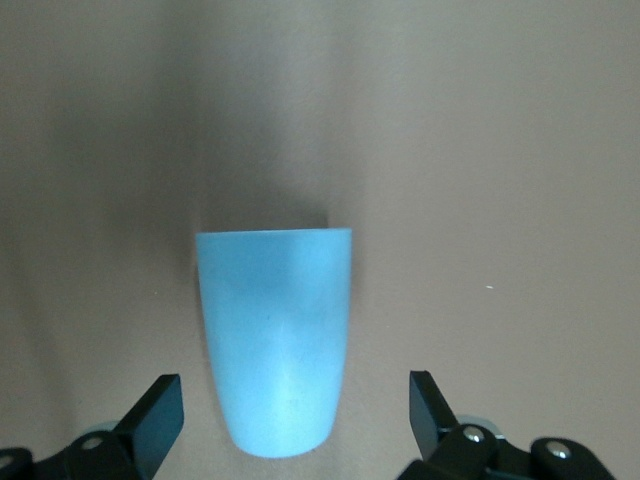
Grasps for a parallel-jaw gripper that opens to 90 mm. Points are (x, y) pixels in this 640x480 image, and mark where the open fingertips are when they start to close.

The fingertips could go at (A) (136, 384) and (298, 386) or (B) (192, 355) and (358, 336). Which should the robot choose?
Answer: B

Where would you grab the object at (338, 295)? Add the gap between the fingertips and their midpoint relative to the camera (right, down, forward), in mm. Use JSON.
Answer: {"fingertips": [[187, 347], [362, 330]], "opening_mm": 88, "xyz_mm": [-23, 49, 196]}

